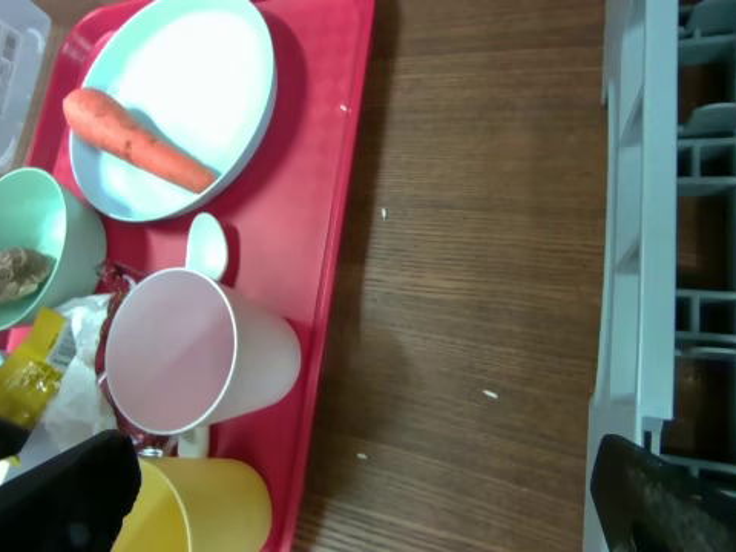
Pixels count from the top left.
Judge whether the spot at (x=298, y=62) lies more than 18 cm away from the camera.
yes
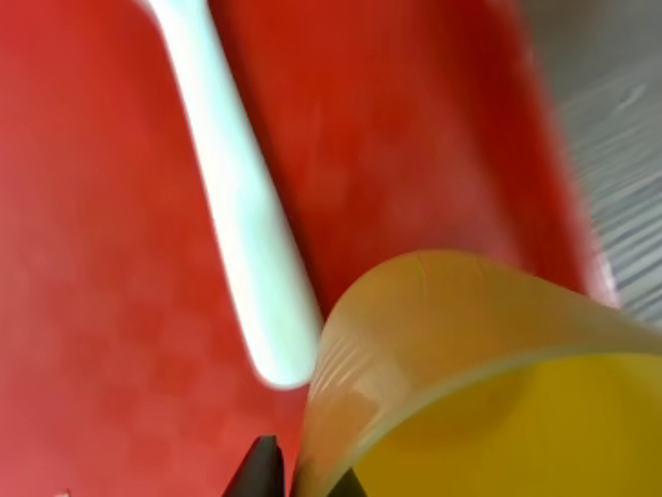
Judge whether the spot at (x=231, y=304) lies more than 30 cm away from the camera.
no
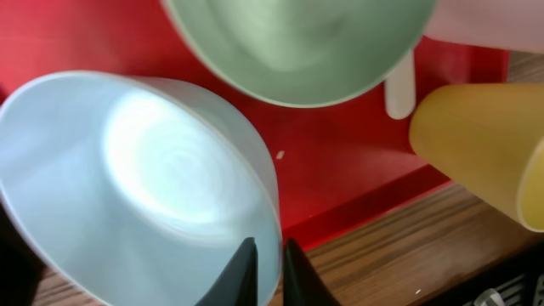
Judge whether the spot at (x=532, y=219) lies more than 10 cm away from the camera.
yes
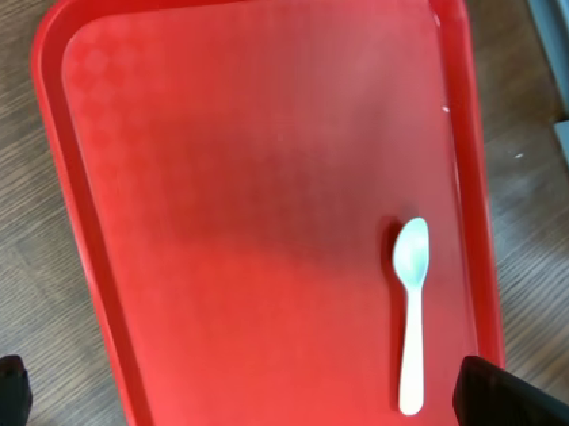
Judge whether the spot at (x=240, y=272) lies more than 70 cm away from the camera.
no
